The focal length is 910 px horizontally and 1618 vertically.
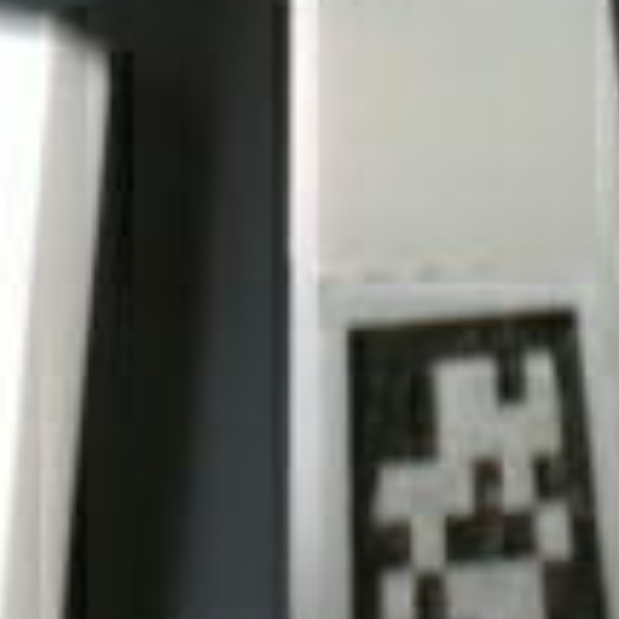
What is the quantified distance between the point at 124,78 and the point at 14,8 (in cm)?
3.7

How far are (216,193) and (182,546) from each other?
56 millimetres

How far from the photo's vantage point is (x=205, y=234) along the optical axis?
26.2 cm

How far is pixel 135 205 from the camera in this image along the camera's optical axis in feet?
0.88

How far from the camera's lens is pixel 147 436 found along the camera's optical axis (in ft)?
0.87

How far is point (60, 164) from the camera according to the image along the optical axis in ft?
0.83

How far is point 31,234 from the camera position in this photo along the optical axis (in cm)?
24.2

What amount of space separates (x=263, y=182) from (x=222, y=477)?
4.7 centimetres

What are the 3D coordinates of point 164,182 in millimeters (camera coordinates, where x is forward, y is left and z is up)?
(265, 41, 20)

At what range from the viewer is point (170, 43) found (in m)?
0.27

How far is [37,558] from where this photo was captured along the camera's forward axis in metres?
0.25

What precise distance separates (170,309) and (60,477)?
0.04 metres

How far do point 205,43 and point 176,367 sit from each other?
5.2cm

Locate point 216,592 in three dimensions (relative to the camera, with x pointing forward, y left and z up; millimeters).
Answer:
(258, 25, -44)

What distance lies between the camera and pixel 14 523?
0.24 m

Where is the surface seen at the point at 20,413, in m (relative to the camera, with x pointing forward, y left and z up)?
(0.241, 0.072, -0.014)

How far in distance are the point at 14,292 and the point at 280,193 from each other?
6.9cm

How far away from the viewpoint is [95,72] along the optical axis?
266 millimetres
